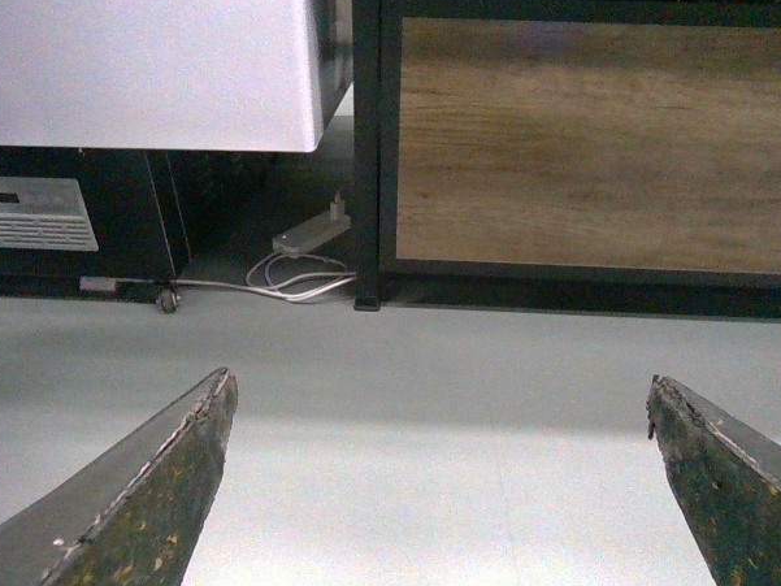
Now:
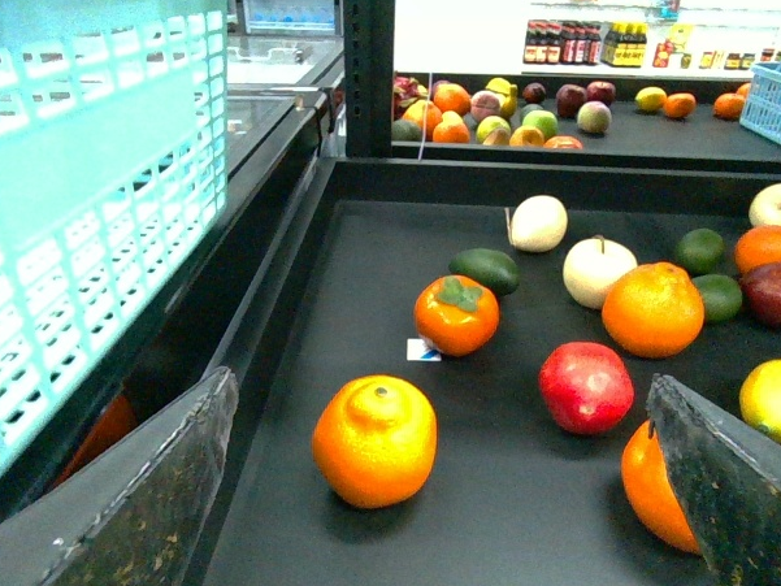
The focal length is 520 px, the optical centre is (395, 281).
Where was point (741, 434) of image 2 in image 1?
on the gripper
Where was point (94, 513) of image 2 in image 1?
on the gripper
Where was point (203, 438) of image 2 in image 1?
on the gripper
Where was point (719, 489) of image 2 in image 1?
on the gripper
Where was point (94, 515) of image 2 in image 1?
on the gripper
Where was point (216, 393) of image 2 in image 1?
on the gripper
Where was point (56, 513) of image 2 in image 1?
on the gripper
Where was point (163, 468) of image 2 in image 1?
on the gripper
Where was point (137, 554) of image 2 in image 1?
on the gripper
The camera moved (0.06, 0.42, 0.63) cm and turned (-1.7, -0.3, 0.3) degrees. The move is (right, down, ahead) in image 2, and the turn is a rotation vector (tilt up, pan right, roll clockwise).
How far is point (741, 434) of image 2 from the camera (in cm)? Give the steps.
Same point in image 1: it moves with the camera, so can't triangulate
Depth by eye ≈ 8.2 cm
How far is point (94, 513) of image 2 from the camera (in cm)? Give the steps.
Same point in image 1: it moves with the camera, so can't triangulate
Depth by eye ≈ 6.5 cm
